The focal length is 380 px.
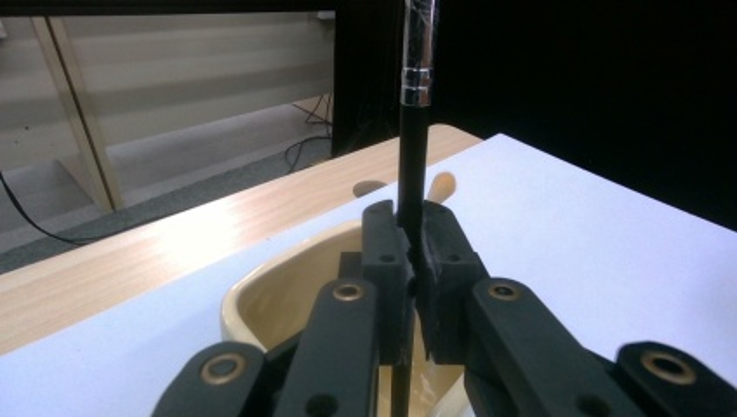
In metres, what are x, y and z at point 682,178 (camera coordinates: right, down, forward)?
(0.641, -0.062, 0.766)

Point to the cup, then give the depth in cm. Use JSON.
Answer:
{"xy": [263, 296], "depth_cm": 13.9}

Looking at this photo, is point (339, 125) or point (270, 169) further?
point (270, 169)

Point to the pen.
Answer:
(412, 146)

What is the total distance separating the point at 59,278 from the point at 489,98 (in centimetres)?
103.1

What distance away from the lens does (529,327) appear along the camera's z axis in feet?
0.201

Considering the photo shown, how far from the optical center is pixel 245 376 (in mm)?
55

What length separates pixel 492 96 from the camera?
1.050 meters

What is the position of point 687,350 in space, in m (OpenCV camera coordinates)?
(0.231, 0.103, 0.272)

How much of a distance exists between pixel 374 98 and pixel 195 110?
647mm

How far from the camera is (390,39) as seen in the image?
1295 millimetres

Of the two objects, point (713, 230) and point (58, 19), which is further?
point (58, 19)

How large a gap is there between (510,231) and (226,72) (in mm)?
1289

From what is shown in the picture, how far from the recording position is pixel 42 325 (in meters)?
0.248

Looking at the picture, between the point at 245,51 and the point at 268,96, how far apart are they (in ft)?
0.687

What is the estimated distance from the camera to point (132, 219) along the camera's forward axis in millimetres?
1280

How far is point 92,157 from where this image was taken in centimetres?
115.7

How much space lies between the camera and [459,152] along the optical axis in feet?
1.739

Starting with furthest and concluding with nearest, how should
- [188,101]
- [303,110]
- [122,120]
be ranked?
1. [303,110]
2. [188,101]
3. [122,120]
